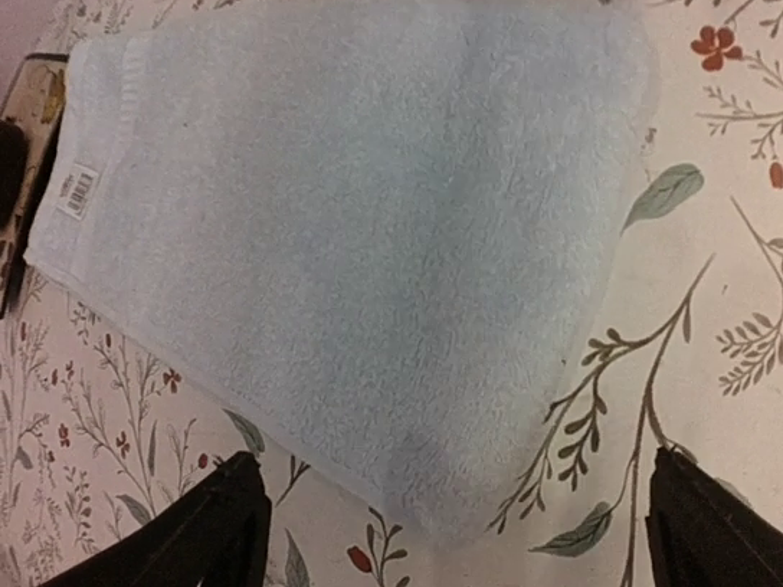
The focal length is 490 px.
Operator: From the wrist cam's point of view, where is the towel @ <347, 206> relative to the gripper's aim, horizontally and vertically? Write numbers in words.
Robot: left four centimetres / up three centimetres
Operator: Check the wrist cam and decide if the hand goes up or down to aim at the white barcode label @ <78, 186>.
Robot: up
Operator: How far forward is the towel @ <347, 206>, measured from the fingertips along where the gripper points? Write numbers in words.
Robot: nine centimetres
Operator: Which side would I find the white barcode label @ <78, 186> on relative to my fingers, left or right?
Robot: left
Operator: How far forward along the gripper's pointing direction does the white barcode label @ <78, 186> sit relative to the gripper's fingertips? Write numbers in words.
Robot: sixteen centimetres
